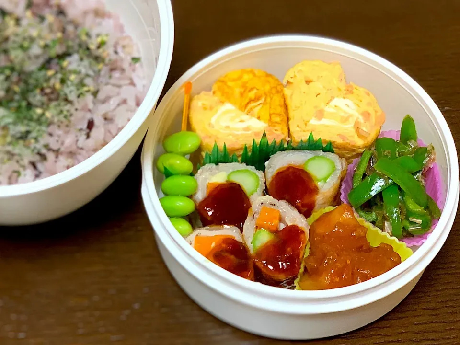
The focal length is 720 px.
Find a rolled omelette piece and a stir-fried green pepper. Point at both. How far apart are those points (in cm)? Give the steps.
Rolled omelette piece: at (330, 108), depth ≈ 32.3 cm
Stir-fried green pepper: at (380, 181), depth ≈ 30.6 cm
Difference in the image plane ≈ 3.8 cm
Depth difference = 32.3 − 30.6 = 1.7 cm
Distance = √(difference in the image plane² + depth difference²) = √(3.8² + 1.7²) = 4.2 cm
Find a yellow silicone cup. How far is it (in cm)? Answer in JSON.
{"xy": [370, 235], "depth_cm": 30.5}
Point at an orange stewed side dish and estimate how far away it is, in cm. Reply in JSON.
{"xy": [342, 253], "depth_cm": 28.6}
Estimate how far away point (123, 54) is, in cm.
33.2
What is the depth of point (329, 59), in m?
0.345
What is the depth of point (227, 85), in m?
0.330
